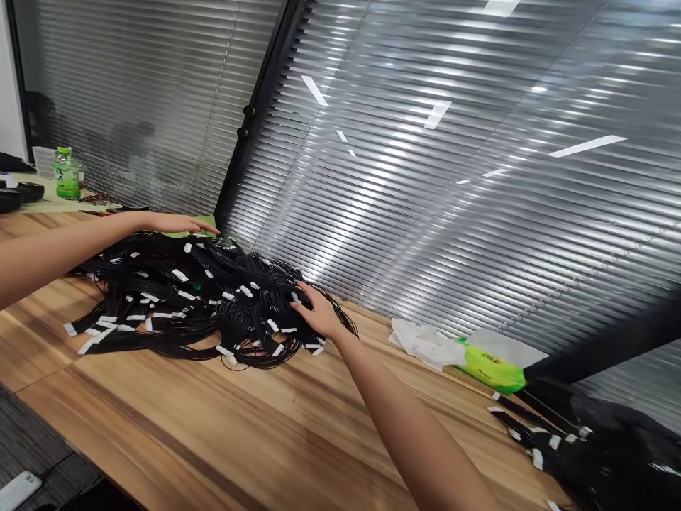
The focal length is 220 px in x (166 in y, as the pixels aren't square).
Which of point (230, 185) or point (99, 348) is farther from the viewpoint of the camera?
point (230, 185)

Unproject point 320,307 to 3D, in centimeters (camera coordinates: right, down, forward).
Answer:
(-4.2, 13.3, 44.3)

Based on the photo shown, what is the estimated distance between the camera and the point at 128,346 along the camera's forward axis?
0.27 m

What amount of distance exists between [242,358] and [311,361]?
0.13 m

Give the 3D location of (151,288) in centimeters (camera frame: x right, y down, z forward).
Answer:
(-32.9, 7.8, 32.1)

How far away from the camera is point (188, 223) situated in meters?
0.34

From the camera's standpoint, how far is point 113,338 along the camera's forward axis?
26.0 cm

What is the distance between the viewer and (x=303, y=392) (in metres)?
0.36

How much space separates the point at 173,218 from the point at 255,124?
1.551 feet

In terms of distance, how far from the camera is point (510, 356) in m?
0.67

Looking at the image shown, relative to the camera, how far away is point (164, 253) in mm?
356

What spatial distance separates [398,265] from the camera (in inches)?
114.74

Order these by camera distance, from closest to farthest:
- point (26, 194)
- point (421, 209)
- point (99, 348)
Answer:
point (99, 348) < point (26, 194) < point (421, 209)

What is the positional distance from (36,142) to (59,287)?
62.80 inches

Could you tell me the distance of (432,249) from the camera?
366.5 centimetres

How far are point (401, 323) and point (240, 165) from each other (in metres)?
0.74

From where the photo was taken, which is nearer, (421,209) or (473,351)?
(473,351)

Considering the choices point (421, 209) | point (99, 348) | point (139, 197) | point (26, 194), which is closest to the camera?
point (99, 348)

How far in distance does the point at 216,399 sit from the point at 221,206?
2.139 ft

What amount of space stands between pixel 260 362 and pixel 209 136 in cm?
81.3

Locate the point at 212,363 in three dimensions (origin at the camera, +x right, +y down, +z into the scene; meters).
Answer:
(-0.199, 0.227, 0.314)

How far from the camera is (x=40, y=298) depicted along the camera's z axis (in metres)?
0.25

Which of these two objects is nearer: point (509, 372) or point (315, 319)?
point (315, 319)
